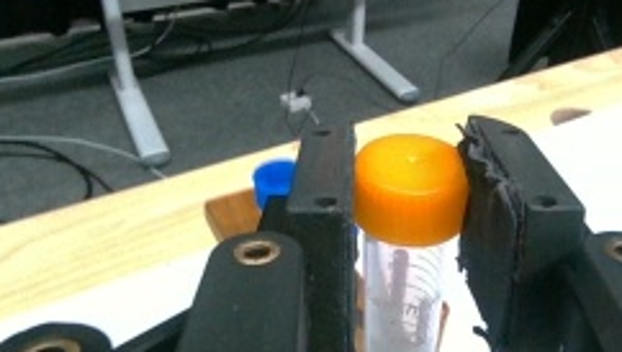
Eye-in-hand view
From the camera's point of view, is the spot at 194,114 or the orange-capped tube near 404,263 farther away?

spot at 194,114

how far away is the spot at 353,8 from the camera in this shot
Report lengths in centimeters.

179.4

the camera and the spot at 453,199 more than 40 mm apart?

yes

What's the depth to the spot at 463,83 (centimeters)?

174.0

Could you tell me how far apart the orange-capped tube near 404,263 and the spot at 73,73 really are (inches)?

75.1

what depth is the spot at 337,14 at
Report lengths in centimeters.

216.4

